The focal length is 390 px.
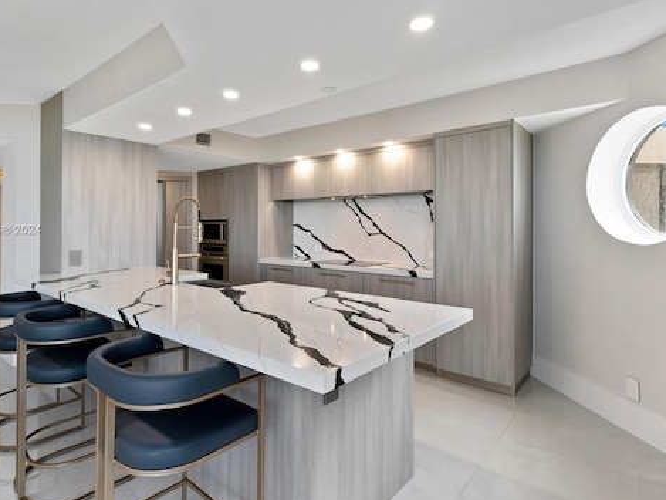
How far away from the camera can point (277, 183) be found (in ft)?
16.1

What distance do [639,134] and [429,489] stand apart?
2745 mm

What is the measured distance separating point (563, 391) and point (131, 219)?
418cm

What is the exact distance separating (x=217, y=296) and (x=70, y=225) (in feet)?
6.76

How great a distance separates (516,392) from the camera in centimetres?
326

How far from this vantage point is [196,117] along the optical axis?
302cm

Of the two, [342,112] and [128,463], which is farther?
[342,112]

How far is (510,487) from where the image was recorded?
2097 mm

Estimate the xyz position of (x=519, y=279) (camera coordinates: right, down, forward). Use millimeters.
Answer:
(1485, 225, 3210)

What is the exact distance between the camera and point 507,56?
2.52 m

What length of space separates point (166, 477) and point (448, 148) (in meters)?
3.11

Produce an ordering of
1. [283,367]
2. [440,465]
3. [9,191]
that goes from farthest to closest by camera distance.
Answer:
[9,191]
[440,465]
[283,367]

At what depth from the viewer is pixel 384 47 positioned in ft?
6.14

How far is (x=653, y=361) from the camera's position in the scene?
256 centimetres

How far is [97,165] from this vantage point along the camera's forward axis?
3494 millimetres

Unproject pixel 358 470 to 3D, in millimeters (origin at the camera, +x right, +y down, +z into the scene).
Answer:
(103, 945, 1721)

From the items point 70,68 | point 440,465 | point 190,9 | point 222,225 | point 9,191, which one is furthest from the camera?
point 222,225

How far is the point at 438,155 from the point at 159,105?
2.33 metres

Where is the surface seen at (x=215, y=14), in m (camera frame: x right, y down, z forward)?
(-0.51, -1.02, 1.59)

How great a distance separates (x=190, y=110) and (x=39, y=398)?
253 cm

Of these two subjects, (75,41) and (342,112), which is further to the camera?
(342,112)

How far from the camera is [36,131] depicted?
356cm

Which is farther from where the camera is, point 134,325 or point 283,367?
point 134,325
